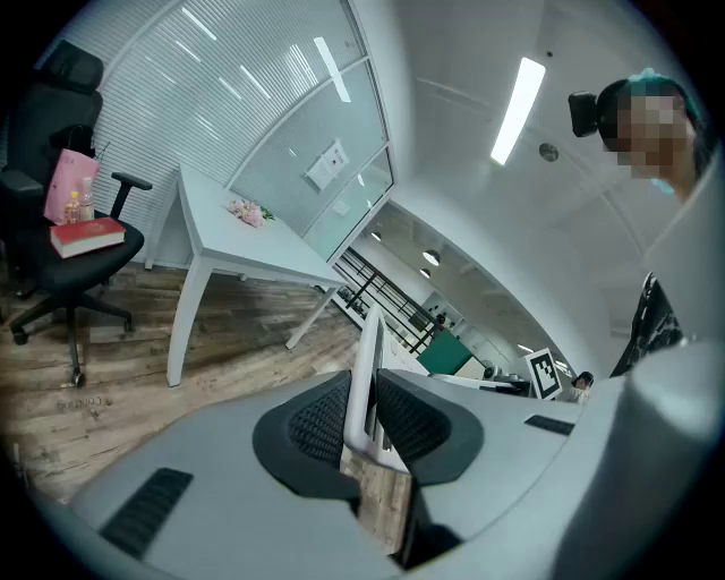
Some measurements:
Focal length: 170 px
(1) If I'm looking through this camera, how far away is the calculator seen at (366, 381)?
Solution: Approx. 9.9 cm.
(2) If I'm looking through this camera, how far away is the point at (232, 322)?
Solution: Approx. 114.0 cm.
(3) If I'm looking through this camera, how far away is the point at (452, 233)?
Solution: Approx. 270.3 cm.
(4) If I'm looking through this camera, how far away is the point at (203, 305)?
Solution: Approx. 101.5 cm.
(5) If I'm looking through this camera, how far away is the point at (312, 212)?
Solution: Approx. 190.0 cm.
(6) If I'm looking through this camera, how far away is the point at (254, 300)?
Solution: Approx. 155.2 cm.
